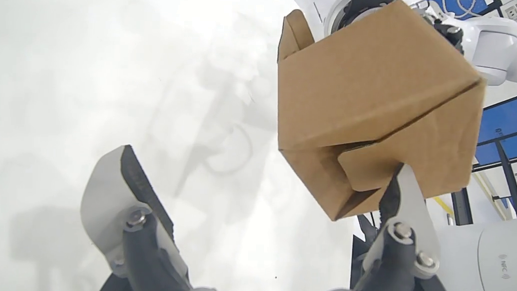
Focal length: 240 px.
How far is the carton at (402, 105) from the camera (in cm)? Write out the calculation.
Actual span ≈ 8.4 cm
Opposite edges: (278, 121), (484, 95)
Span in pixels = sqrt((484 - 278)^2 + (121 - 95)^2) = 208 px
Depth = focal length * actual span / span in pixels = 240 * 8.4 / 208 = 9.7 cm
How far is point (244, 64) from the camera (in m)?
0.380
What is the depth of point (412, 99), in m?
0.090
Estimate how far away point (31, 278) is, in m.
0.156
